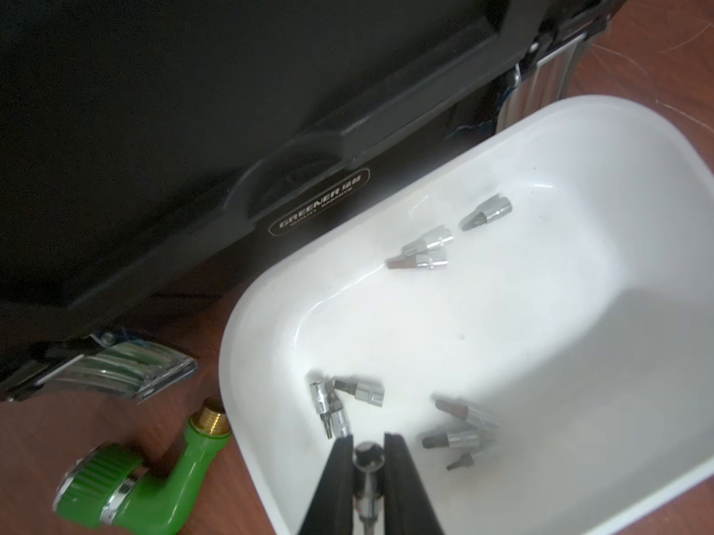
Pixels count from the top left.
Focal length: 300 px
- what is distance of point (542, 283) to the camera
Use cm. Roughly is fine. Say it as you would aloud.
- Nineteen centimetres.
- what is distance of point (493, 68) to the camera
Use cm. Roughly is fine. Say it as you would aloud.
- Twelve centimetres.
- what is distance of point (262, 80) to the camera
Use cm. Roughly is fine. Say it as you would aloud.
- Eight centimetres.
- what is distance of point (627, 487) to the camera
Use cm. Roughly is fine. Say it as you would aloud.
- Thirteen centimetres.
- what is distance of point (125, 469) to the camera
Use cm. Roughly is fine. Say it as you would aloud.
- Nineteen centimetres.
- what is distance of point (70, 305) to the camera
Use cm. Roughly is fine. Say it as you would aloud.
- Eleven centimetres.
